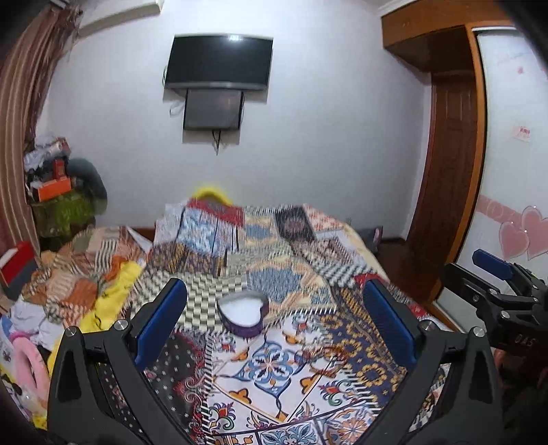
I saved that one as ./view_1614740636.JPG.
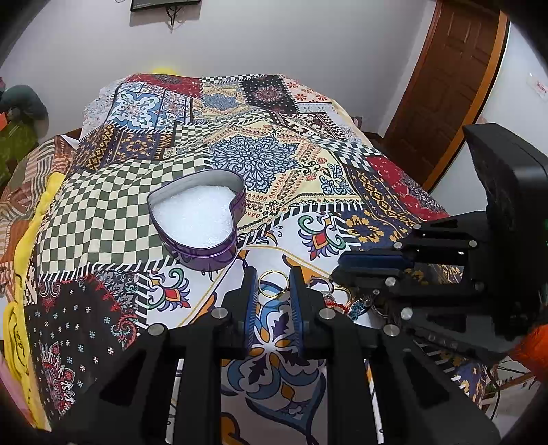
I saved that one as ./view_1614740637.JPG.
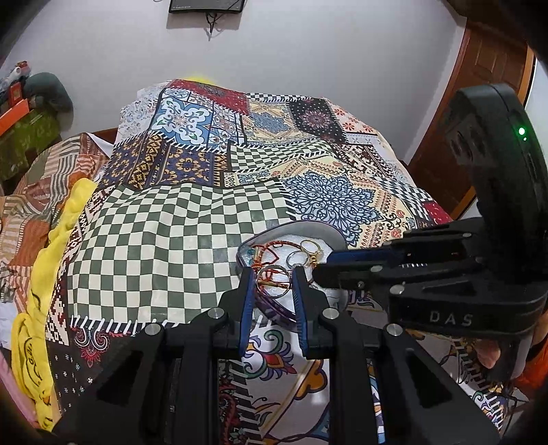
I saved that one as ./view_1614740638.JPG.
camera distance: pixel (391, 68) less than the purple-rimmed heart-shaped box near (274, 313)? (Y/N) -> N.
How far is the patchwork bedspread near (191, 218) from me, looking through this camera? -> 219mm.
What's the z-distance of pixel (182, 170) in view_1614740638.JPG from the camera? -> 305mm.
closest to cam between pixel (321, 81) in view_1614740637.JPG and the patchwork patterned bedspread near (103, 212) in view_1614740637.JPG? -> The patchwork patterned bedspread near (103, 212) in view_1614740637.JPG.
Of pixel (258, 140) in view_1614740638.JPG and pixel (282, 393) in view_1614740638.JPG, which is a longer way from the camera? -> Pixel (258, 140) in view_1614740638.JPG.
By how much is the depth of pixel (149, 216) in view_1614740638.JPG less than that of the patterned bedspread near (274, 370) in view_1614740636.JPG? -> 53mm.
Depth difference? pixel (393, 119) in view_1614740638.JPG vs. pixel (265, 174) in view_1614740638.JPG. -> 1177mm.
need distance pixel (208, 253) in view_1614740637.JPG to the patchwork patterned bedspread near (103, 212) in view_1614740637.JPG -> 153mm.
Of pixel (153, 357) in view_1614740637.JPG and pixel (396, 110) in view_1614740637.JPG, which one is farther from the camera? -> Pixel (396, 110) in view_1614740637.JPG.
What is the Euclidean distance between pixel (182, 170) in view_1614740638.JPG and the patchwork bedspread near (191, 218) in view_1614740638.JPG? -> 128mm.
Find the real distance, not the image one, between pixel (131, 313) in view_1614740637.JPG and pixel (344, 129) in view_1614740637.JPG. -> 607mm.
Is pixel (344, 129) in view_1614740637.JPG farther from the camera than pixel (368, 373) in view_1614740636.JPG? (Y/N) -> Y.
